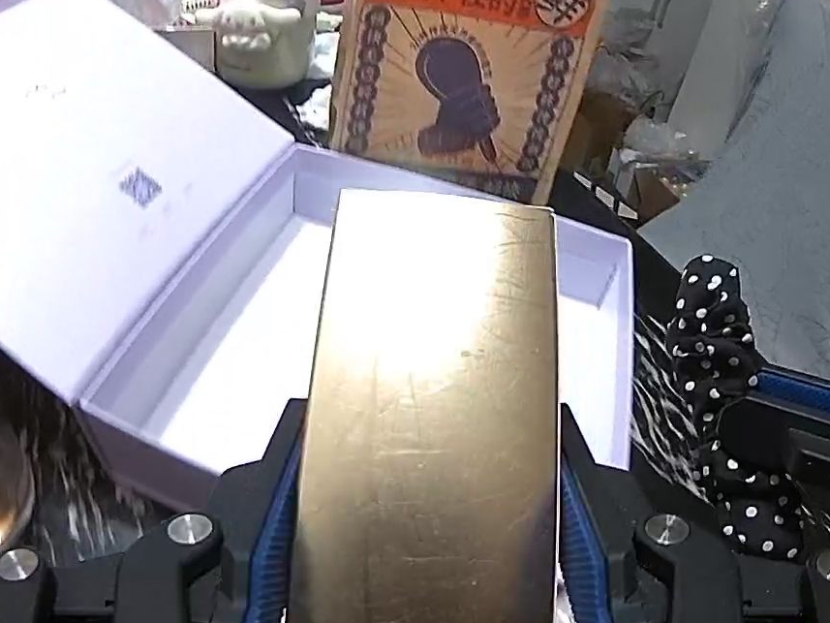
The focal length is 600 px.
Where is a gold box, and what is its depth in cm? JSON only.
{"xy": [430, 458], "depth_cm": 9.4}
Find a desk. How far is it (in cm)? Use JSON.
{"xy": [85, 506], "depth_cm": 22.7}
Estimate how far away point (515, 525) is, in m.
0.090
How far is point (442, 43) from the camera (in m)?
0.337
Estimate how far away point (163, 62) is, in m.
0.334
